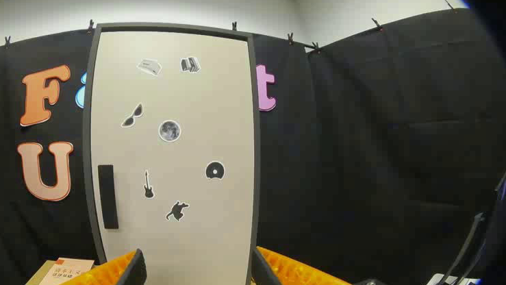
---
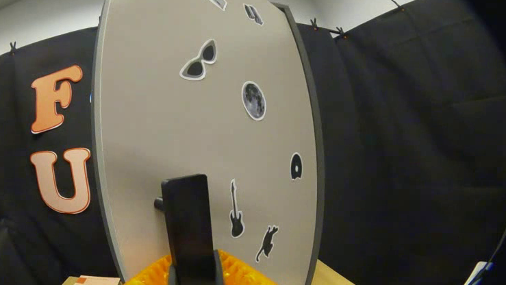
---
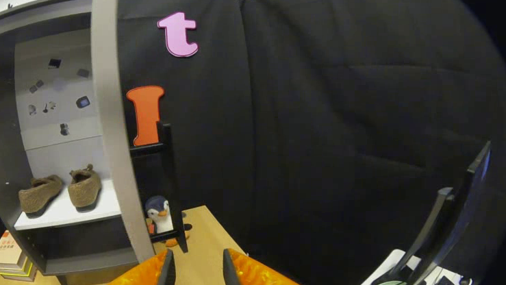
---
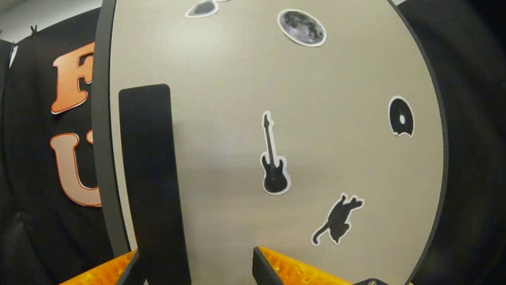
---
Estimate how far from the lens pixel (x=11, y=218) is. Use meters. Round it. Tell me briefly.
The distance between the lens and pixel (x=11, y=218) is 0.42 m.
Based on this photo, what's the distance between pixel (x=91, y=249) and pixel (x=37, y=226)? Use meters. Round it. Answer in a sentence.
The direct distance between pixel (x=91, y=249) and pixel (x=37, y=226) works out to 0.27 m.
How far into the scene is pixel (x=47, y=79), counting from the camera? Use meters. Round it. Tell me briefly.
The depth of pixel (x=47, y=79) is 0.57 m.
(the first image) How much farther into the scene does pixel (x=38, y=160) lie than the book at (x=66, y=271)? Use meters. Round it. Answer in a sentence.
The depth of pixel (x=38, y=160) minus the depth of the book at (x=66, y=271) comes out to 0.20 m.
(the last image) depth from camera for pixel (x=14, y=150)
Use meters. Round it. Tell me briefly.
The picture puts pixel (x=14, y=150) at a depth of 0.50 m.
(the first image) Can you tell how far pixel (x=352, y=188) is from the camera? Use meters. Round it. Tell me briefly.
In camera coordinates, pixel (x=352, y=188) has a depth of 0.97 m.
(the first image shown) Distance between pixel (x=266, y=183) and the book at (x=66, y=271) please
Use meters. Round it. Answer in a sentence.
Measured in 3D, the distance from pixel (x=266, y=183) to the book at (x=66, y=271) is 0.99 m.
